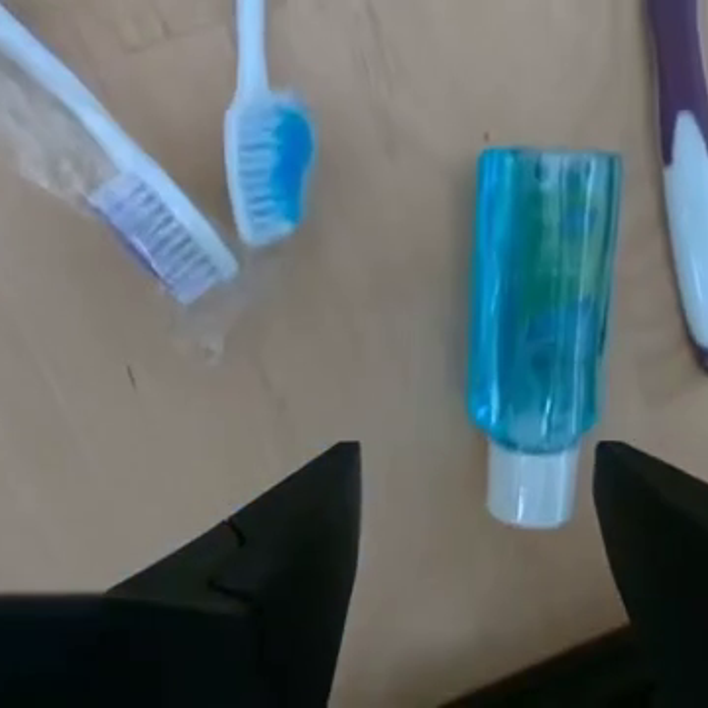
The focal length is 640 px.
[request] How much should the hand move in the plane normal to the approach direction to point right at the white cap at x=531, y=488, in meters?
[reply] 0.018m right; 0.030m down
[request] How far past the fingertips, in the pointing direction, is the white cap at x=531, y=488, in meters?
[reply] Approx. 0.040m
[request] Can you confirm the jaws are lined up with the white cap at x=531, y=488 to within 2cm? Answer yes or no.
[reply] No
